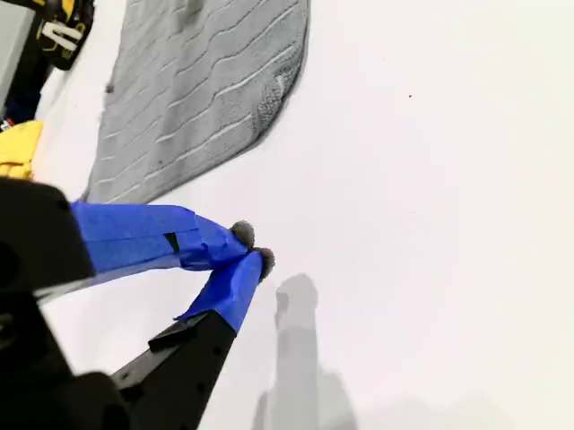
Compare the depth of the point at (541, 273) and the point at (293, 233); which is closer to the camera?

The point at (541, 273)

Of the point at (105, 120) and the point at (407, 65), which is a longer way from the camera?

The point at (105, 120)

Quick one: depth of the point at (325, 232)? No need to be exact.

Around 16 cm

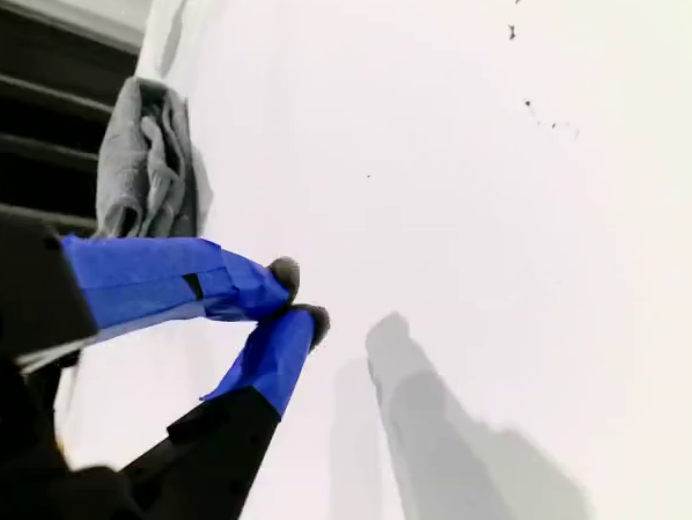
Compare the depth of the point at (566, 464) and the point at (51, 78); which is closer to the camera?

The point at (566, 464)

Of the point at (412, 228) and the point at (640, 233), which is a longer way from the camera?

The point at (412, 228)

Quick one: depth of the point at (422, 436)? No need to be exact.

Around 14 cm

